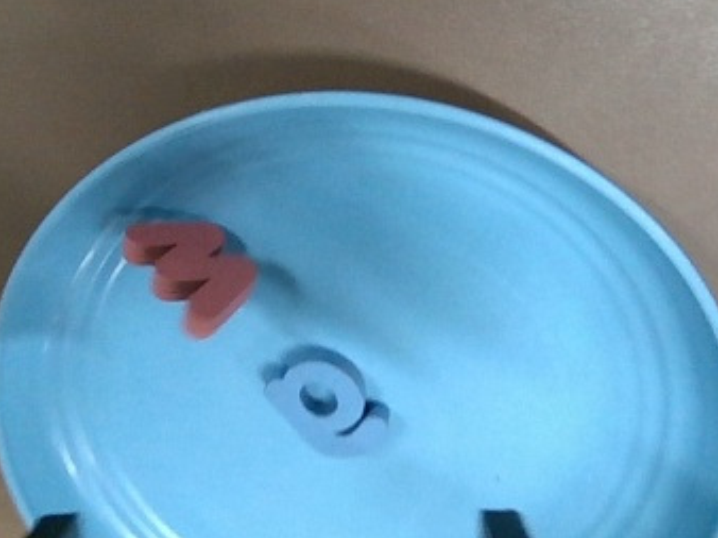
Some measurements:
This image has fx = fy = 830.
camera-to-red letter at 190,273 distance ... 205 millimeters.
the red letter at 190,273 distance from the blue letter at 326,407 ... 54 millimeters.
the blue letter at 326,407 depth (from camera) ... 226 millimeters.
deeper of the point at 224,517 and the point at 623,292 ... The point at 224,517.
